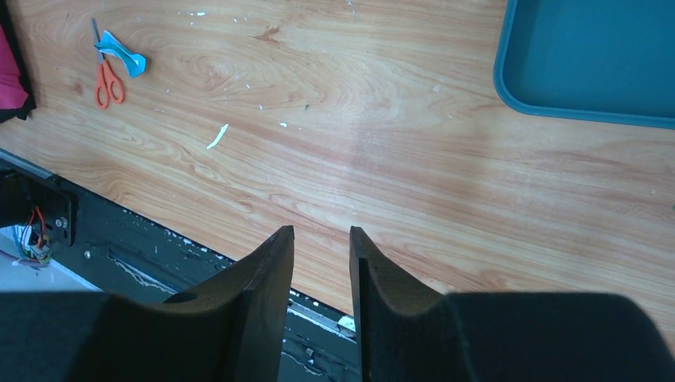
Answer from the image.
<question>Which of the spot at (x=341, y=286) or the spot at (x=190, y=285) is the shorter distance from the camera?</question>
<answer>spot at (x=341, y=286)</answer>
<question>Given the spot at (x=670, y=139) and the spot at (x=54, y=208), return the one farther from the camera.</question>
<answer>spot at (x=54, y=208)</answer>
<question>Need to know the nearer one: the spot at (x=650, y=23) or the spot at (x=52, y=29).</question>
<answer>spot at (x=650, y=23)</answer>
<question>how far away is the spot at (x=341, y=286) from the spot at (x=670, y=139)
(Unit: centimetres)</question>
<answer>22.7</answer>
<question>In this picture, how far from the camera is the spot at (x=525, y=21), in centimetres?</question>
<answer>19.6</answer>
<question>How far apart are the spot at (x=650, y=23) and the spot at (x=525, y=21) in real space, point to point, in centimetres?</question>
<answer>5.7</answer>
